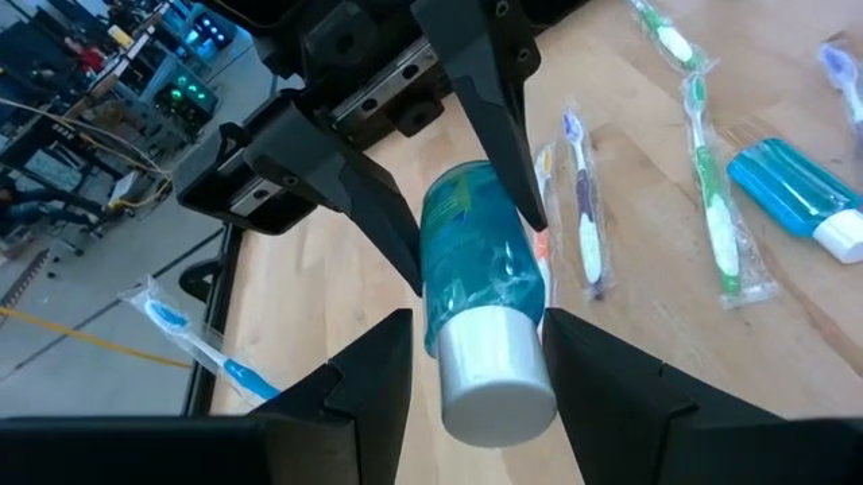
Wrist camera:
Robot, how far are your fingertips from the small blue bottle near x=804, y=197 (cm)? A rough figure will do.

25 centimetres.

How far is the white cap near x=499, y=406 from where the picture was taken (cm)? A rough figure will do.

9 centimetres.

